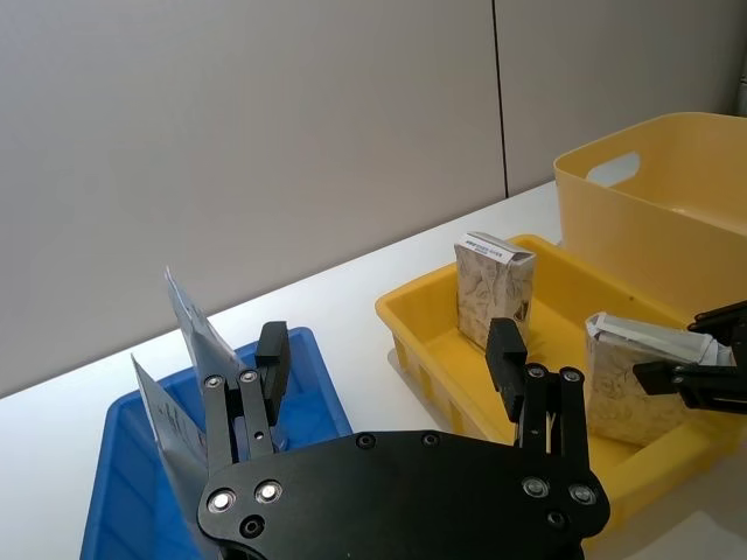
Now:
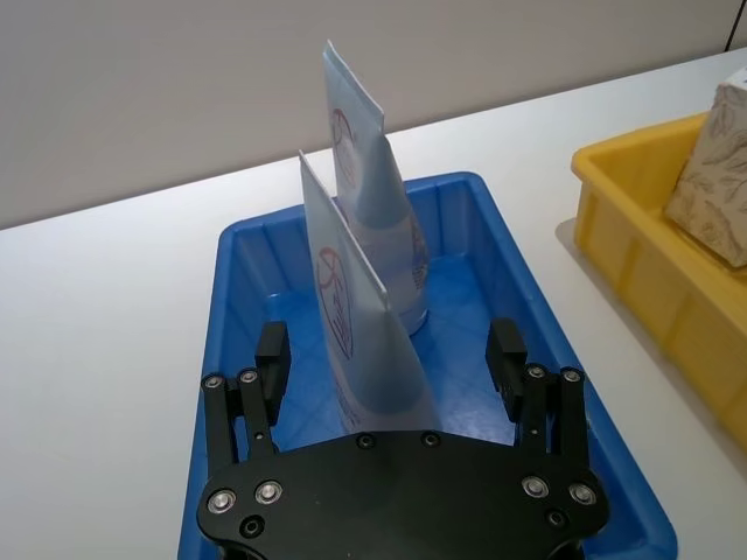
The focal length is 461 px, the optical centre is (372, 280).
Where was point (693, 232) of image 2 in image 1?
[477, 341]
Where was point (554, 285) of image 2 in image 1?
[385, 400]
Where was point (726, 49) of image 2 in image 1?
[506, 196]
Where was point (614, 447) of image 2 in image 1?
hidden
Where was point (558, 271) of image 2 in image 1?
[388, 388]
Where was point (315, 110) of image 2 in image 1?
[194, 287]
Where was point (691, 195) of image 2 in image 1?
[467, 315]
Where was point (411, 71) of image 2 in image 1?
[268, 247]
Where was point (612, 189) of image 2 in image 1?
[399, 325]
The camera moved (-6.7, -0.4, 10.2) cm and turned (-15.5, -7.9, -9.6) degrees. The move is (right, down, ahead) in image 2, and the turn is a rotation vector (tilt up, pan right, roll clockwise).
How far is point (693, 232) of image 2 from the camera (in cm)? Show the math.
Match in image 1: (477, 341)
Lens distortion: small
With the camera's turn undone = (477, 341) rotated by (15.5, 7.9, 9.6) degrees = (544, 239)
Disparity in x = 544 - 693 = -149 px
Pixels from centre = 544 - 372 = 172 px
Depth = (focal length · move right - pixels from centre · move ahead) / disparity = (461 · (-6.7) - 172 · 10.2) / (-149) = (-3088.7 - 1754.4) / (-149) = -4843.1 / (-149) = 32.5 cm
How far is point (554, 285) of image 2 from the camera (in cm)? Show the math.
Match in image 1: (385, 400)
Lens distortion: small
With the camera's turn undone = (385, 400) rotated by (15.5, 7.9, 9.6) degrees = (438, 279)
Disparity in x = 438 - 554 = -116 px
Pixels from centre = 438 - 372 = 66 px
Depth = (focal length · move right - pixels from centre · move ahead) / disparity = (461 · (-6.7) - 66 · 10.2) / (-116) = (-3088.7 - 673.2) / (-116) = -3761.9 / (-116) = 32.4 cm
